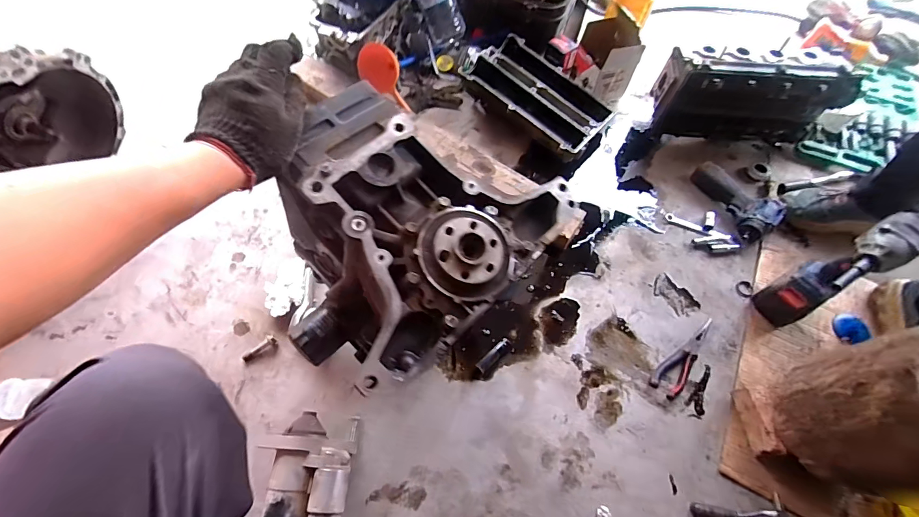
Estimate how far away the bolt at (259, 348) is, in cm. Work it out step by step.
Opposite edges: (244, 362), (275, 338)
Physical span across the line of sight ≈ 7.3 cm
Span in the image = √((275 - 244)² + (362 - 338)²) = 39 px
Focal length ≈ 390 px
Distance from the camera = focal length · physical span / span in the image = 390 · 7.3 / 39 = 73.0 cm
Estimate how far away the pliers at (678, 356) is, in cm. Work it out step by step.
Opposite edges: (702, 324), (658, 387)
Physical span across the line of sight ≈ 14.9 cm
Span in the image = √((702 - 658)² + (387 - 324)²) = 77 px
Distance from the camera = focal length · physical span / span in the image = 390 · 14.9 / 77 = 75.5 cm
